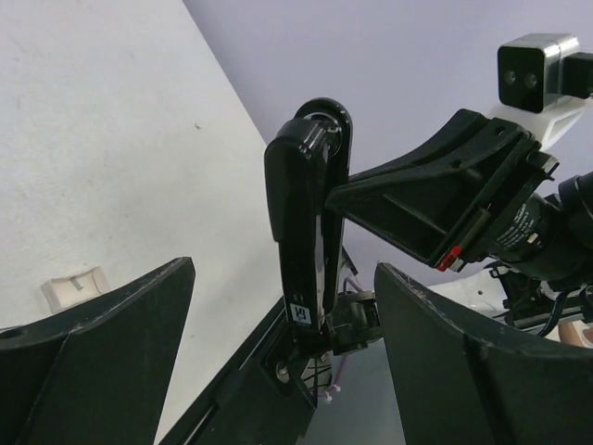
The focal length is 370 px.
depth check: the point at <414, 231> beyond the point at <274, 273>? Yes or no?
No

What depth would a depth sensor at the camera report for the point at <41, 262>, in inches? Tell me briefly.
13 inches from the camera.

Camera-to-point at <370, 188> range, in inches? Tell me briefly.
I'd estimate 9 inches.

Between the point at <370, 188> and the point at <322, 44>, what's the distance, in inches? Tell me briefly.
23 inches

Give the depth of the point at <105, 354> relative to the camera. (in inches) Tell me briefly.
About 3 inches from the camera.

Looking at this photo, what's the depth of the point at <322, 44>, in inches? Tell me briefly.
Around 28 inches.

